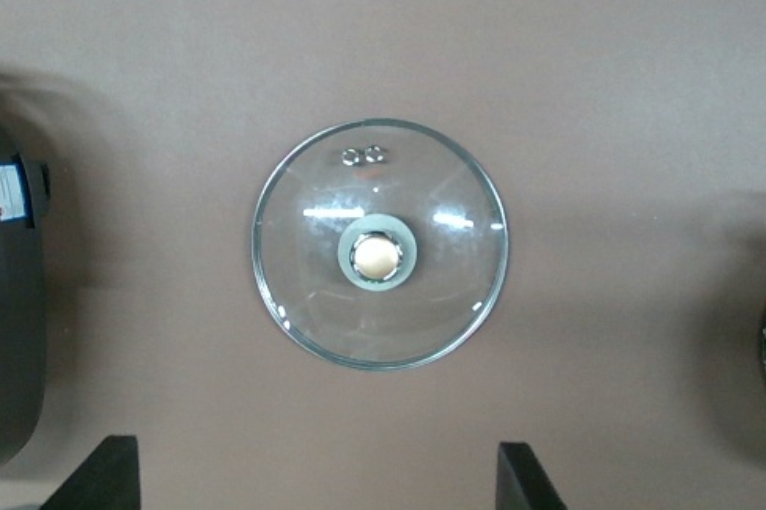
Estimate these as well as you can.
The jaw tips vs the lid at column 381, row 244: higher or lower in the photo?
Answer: lower
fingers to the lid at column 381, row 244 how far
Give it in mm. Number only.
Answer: 361
